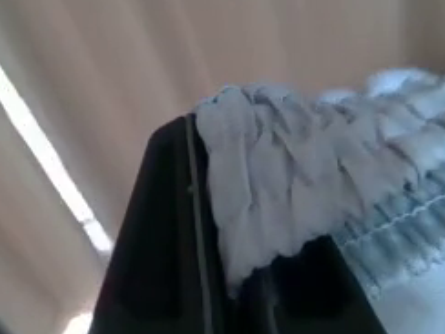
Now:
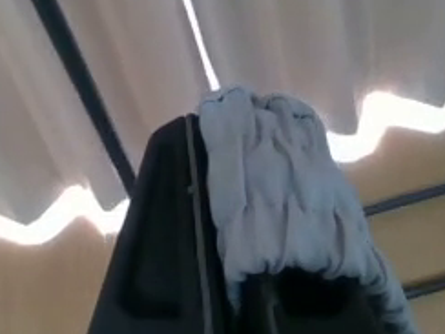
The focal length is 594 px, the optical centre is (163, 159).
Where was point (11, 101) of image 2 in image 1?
out of view
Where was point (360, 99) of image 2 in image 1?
hidden
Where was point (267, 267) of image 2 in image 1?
on the gripper
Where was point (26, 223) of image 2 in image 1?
out of view
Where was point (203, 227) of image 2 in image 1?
on the gripper
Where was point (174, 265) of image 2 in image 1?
on the gripper
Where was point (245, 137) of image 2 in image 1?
on the gripper
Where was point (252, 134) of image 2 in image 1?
on the gripper
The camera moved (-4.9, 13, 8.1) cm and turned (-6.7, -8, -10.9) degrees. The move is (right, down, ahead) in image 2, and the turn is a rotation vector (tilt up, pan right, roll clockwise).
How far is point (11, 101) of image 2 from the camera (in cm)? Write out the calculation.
Same point in image 1: out of view, so can't triangulate
Depth by eye ≈ 90.8 cm
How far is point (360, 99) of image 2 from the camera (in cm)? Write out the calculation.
Same point in image 1: hidden, so can't triangulate
Depth by eye ≈ 98.8 cm
